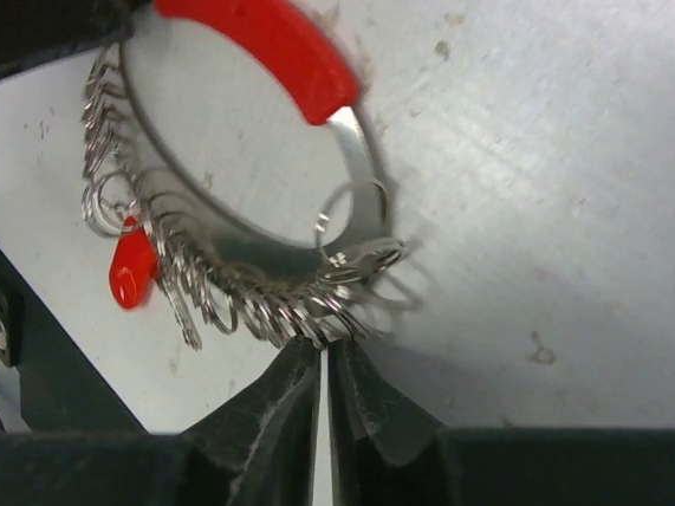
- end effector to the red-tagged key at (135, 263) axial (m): 0.06
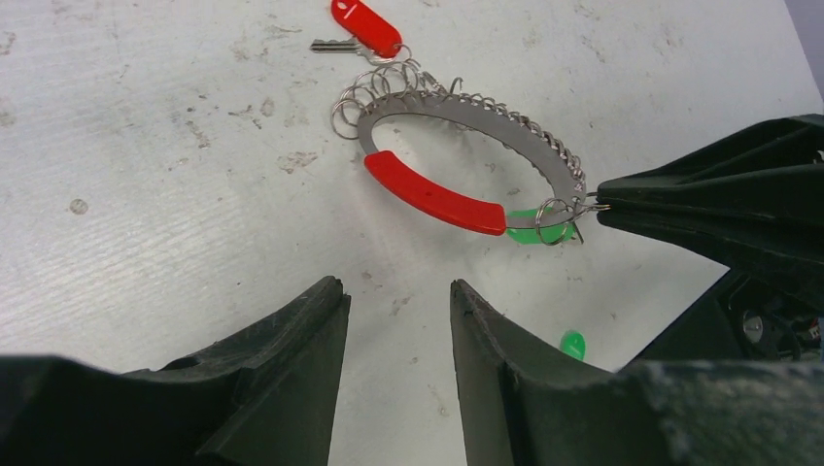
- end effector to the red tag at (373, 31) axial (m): 0.18
